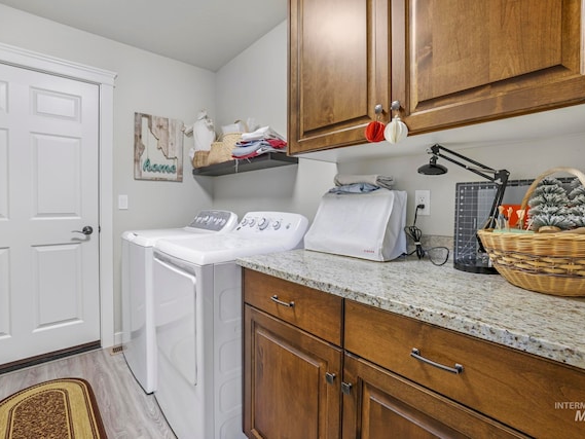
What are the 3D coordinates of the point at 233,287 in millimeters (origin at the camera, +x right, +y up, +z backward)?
(-256, -299, -1351)

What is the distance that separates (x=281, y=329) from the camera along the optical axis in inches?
44.7

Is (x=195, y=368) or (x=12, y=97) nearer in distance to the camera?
(x=195, y=368)

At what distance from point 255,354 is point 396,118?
1063 mm

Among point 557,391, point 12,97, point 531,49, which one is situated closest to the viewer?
point 557,391

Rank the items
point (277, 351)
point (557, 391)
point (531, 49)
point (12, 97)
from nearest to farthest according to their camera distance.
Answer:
point (557, 391) → point (531, 49) → point (277, 351) → point (12, 97)

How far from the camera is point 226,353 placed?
1.32m

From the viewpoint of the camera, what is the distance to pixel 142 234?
2.06m

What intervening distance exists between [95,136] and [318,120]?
199cm

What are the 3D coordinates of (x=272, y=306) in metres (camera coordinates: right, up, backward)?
(-0.07, -0.34, -1.18)

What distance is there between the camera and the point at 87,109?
2398 millimetres

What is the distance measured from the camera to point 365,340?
842 millimetres

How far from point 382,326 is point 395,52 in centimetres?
88

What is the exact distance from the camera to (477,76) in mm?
842

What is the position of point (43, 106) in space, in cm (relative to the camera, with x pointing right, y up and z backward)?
(-179, 81, -225)

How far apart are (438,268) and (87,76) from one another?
273cm

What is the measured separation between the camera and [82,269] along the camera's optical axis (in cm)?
241

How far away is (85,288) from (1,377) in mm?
696

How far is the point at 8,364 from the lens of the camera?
2.16m

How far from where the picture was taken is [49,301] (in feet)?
7.53

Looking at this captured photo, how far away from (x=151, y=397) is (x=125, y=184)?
1.62m

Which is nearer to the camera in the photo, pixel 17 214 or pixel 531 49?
pixel 531 49

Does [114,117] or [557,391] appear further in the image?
[114,117]
